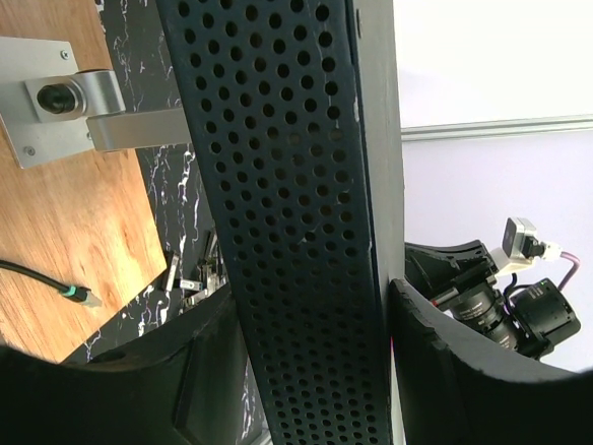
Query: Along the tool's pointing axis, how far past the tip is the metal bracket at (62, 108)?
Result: 0.203 meters.
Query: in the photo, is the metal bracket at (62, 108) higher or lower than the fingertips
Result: Higher.
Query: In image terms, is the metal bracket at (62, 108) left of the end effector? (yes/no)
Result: Yes.
